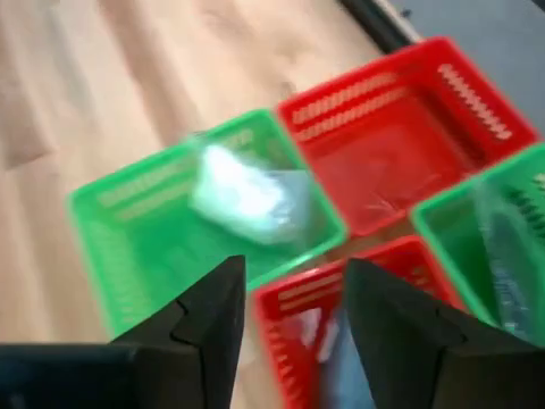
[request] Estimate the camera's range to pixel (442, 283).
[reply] 8.7in or so.
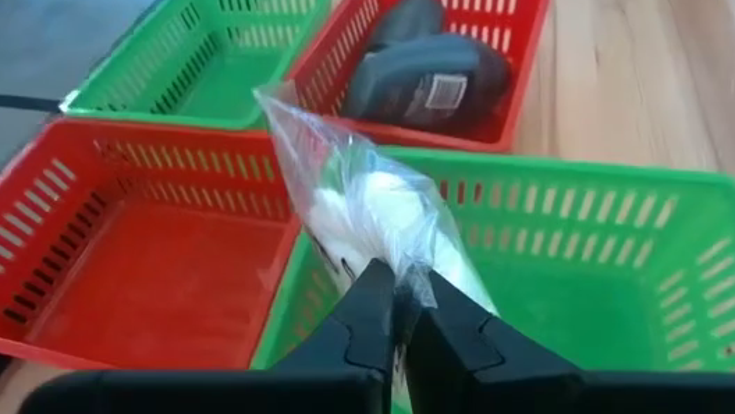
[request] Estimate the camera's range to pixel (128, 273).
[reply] 9.0in or so.
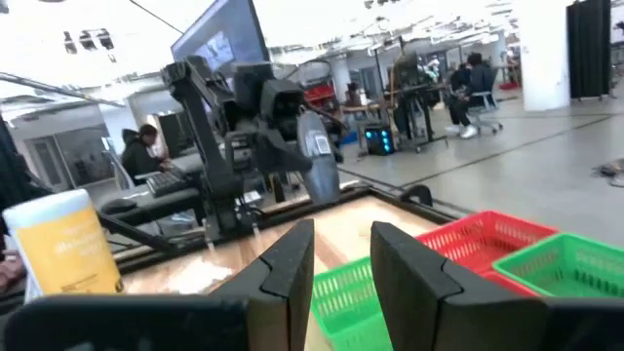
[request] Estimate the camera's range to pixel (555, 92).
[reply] 210.0in or so.
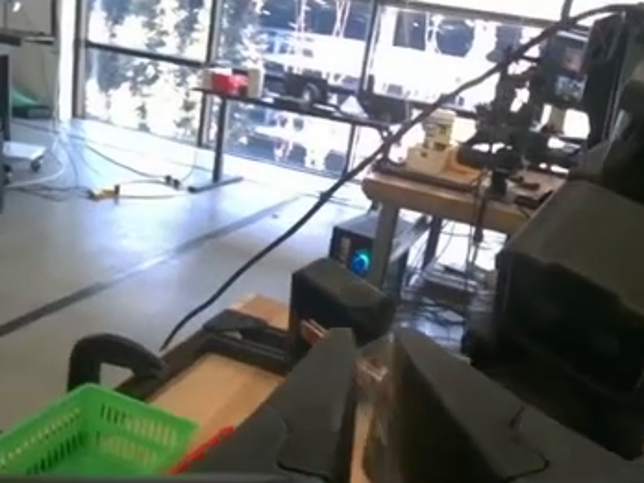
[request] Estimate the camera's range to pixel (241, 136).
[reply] 193.0in or so.
